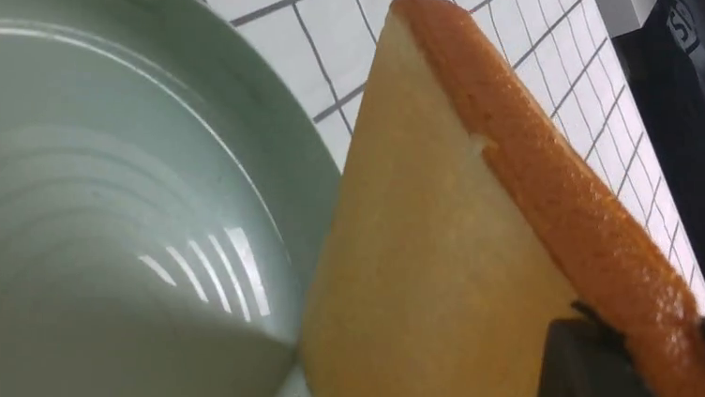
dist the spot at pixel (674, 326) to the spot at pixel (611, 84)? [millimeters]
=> Around 582 mm.
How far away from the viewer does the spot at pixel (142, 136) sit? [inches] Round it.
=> Roughly 9 in from the viewpoint.
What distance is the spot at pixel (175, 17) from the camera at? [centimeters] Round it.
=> 22 cm or so.
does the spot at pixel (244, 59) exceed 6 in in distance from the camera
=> Yes
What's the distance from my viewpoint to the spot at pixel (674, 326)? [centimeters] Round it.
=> Around 10 cm.
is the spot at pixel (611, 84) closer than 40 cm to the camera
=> No
